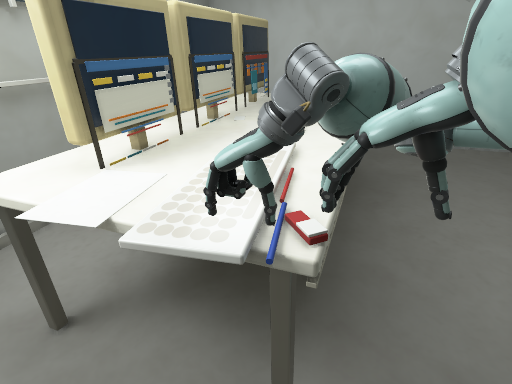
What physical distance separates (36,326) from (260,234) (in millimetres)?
1363

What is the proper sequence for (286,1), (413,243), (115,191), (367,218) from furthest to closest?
(286,1) > (367,218) > (413,243) > (115,191)

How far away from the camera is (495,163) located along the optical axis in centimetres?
313.9

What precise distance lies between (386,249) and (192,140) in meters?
1.34

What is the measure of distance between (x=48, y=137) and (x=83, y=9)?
5.137ft

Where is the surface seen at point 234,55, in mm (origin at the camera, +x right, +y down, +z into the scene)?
(-152, -965, 2133)

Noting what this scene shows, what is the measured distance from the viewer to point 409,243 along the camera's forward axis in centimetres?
192.4

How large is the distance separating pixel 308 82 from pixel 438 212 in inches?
7.86

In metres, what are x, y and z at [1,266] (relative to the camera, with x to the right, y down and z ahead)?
(-1.559, 0.456, 1.848)

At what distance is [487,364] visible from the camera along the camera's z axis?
1.19 metres

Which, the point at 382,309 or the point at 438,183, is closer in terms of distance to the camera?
the point at 438,183

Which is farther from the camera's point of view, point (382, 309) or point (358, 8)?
point (358, 8)

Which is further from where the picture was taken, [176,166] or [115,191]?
[176,166]

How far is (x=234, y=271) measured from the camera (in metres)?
1.74

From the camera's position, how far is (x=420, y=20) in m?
3.25

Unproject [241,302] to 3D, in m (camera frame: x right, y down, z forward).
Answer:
(-0.073, 0.556, 1.519)

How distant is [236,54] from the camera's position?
2212 millimetres

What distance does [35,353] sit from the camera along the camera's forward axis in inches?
51.00

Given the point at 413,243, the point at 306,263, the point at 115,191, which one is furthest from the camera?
the point at 413,243

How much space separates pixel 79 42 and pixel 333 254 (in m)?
1.62

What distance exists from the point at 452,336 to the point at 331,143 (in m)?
0.99

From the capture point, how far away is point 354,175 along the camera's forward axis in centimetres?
297.2

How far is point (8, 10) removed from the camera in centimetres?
192.2
